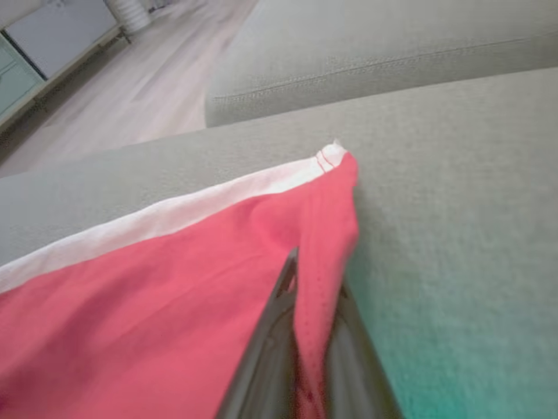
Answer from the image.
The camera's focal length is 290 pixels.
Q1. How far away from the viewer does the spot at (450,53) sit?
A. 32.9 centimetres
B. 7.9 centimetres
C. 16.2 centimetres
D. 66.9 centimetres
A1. A. 32.9 centimetres

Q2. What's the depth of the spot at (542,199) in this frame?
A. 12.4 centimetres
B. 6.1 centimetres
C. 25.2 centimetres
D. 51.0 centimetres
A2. A. 12.4 centimetres

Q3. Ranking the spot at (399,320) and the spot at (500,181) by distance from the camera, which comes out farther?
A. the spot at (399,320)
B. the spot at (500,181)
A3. B. the spot at (500,181)

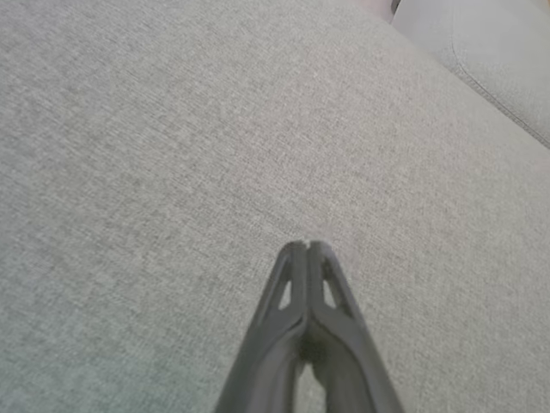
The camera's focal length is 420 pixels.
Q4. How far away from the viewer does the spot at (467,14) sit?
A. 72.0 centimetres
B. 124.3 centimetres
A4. A. 72.0 centimetres

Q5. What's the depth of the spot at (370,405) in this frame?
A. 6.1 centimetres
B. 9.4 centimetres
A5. A. 6.1 centimetres

